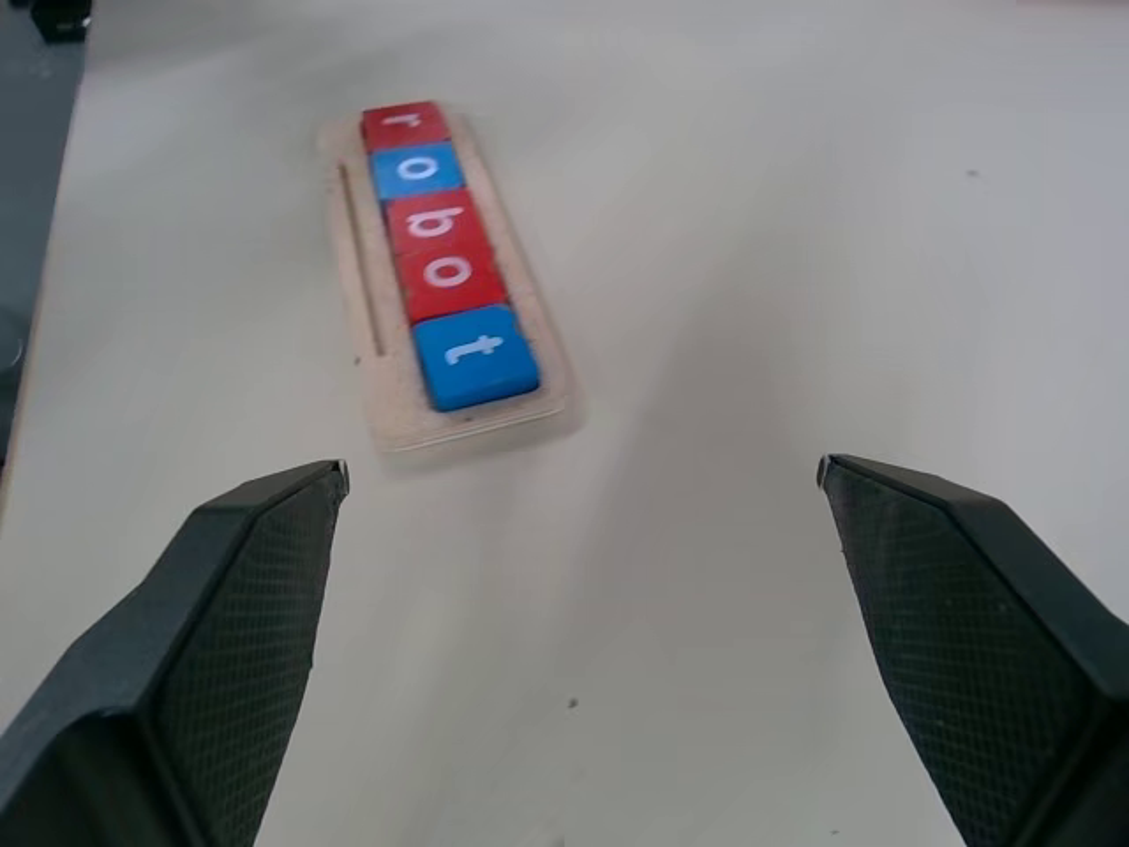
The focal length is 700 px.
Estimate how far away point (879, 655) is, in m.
0.088
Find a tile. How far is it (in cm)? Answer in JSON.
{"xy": [477, 357], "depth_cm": 21.8}
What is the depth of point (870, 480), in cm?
9.0
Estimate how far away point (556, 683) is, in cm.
16.5
